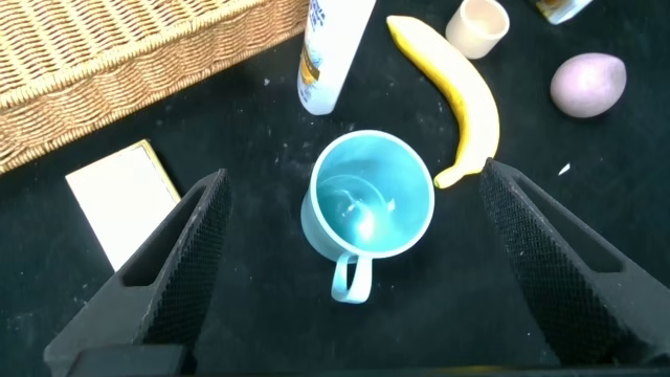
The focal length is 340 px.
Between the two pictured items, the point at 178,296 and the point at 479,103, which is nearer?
the point at 178,296

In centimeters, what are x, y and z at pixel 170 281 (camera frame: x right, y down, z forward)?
(-3.4, 2.0, 7.2)

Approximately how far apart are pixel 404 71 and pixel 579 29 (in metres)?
0.26

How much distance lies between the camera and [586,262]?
8.2 centimetres

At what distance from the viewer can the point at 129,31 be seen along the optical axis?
299mm

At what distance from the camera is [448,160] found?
32.6 cm

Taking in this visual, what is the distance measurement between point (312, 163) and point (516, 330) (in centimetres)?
22.6

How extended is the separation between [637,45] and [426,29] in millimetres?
312

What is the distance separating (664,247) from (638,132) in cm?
13.1

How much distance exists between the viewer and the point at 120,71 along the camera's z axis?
241 millimetres

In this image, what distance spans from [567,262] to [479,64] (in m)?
0.35

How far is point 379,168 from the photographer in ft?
0.80

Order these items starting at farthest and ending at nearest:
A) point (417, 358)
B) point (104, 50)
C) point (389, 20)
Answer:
point (389, 20) → point (104, 50) → point (417, 358)

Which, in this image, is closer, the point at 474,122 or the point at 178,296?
the point at 178,296

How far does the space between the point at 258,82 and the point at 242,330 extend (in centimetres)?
21.5

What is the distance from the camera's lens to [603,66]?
0.34 m

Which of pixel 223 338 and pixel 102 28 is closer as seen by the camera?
pixel 223 338

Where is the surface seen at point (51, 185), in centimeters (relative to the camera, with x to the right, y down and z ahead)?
(-21.3, -0.1, 25.8)

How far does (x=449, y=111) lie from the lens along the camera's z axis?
34.2 centimetres

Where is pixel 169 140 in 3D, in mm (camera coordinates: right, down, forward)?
(-135, -39, 285)

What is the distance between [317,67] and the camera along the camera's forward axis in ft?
0.84

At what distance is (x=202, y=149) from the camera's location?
0.29 metres

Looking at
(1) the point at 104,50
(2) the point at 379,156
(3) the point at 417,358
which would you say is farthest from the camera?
(1) the point at 104,50
